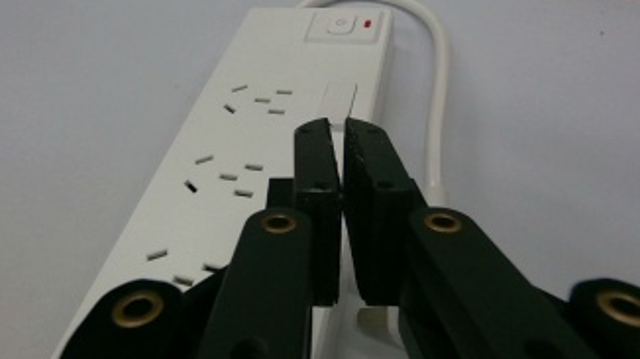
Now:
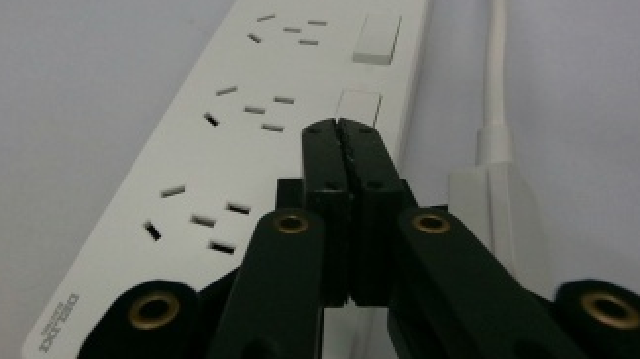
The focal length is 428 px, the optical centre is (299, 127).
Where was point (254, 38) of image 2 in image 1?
[229, 108]
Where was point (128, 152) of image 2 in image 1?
[120, 213]
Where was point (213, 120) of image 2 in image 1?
[192, 187]
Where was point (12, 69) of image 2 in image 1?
[14, 137]
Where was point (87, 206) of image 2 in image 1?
[83, 267]
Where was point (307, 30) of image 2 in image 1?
[275, 100]
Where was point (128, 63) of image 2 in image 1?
[119, 129]
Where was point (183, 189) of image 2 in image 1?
[166, 252]
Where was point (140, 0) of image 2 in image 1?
[130, 67]
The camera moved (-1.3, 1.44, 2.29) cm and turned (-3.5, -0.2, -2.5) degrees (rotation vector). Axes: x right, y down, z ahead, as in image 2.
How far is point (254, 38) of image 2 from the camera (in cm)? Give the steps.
Same point in image 1: (229, 108)
Lens distortion: small
With the camera's turn undone = (229, 108) rotated by (3.5, 0.2, 2.5) degrees = (232, 79)
Shift in y = 79 − 38 = 41 px
Pixels from centre = 79 − 127 = -48 px
Depth = (focal length × move down − pixels from centre × move ahead) / shift = (428 × 1.44 − (-48) × 2.29) / 41 = (616.32 − (-109.92)) / 41 = 726.24 / 41 = 17.7 cm
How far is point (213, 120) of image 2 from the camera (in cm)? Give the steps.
Same point in image 1: (192, 187)
Lens distortion: small
With the camera's turn undone = (192, 187) rotated by (3.5, 0.2, 2.5) degrees = (192, 156)
Shift in y = 156 − 120 = 36 px
Pixels from centre = 156 − 127 = 29 px
Depth = (focal length × move down − pixels from centre × move ahead) / shift = (428 × 1.44 − 29 × 2.29) / 36 = (616.32 − 66.41) / 36 = 549.91 / 36 = 15.3 cm
